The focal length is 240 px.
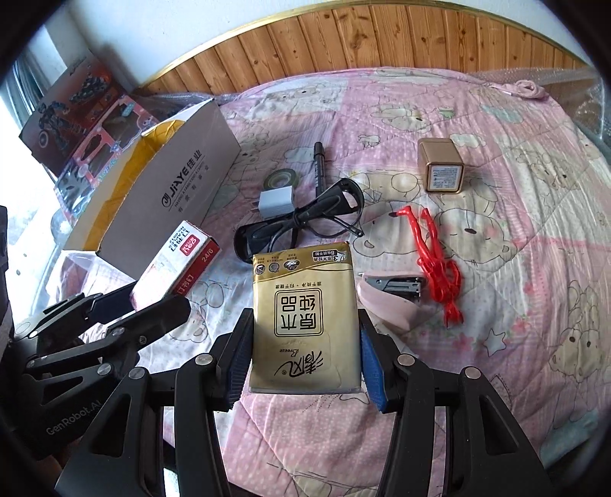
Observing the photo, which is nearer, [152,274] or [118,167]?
[152,274]

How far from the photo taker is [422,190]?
0.245m

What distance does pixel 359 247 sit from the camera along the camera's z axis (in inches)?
9.08

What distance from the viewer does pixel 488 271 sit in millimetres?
174

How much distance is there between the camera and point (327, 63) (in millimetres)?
487

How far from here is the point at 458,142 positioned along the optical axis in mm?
270

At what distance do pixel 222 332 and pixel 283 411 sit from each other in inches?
4.02

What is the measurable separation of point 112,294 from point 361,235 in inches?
8.51

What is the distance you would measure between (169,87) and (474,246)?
3.242 feet

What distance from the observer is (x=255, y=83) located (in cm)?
58.2

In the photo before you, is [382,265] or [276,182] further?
[276,182]

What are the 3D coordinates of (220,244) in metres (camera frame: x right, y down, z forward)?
(-0.105, -0.011, 0.289)

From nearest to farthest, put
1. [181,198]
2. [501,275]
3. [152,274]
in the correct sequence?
[152,274], [501,275], [181,198]

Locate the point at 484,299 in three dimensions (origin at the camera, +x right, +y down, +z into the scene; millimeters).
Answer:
(165, 41, 163)

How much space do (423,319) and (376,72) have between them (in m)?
0.602

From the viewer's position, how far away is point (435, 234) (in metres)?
0.200

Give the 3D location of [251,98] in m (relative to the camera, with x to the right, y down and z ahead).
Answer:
(-0.153, -0.460, 0.577)

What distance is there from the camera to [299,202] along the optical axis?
288mm

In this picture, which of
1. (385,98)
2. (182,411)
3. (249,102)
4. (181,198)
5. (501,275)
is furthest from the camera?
(249,102)

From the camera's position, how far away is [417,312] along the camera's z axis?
162mm

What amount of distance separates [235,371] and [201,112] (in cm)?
36.1

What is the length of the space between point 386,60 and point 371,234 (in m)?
0.545

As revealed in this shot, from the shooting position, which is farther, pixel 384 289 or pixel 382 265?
pixel 382 265
